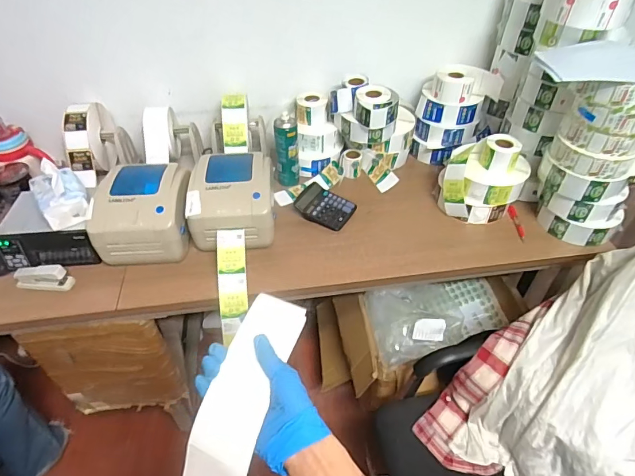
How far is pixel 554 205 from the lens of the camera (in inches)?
41.79

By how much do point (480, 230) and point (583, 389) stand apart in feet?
1.410

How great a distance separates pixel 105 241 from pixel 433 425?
35.32 inches

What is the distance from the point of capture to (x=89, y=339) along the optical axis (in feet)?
3.402

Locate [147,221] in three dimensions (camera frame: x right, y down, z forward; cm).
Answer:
(-38.8, -3.9, 95.0)

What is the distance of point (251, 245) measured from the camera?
3.322ft

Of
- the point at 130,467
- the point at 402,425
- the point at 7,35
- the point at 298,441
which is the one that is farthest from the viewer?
the point at 130,467

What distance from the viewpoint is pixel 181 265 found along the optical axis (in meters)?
1.049

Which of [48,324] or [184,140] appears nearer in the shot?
[48,324]

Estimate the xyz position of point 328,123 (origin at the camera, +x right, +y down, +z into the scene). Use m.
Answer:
(0.033, -0.345, 1.262)

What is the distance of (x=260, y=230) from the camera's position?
0.998 m

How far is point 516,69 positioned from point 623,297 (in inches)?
27.09

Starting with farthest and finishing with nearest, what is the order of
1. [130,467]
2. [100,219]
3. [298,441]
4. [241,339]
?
[130,467] > [100,219] > [241,339] > [298,441]

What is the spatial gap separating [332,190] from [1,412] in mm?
1131

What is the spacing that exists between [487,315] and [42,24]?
1.609m

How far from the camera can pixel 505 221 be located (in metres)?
1.132

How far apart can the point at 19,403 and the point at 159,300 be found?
659 mm

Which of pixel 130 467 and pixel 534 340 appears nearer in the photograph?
pixel 534 340

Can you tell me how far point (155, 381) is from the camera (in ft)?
3.958

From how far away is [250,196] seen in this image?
0.977 m

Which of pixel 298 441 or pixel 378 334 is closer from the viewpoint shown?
pixel 298 441

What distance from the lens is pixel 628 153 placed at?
0.924 m

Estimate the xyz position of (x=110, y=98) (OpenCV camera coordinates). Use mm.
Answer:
(-647, -435, 1299)
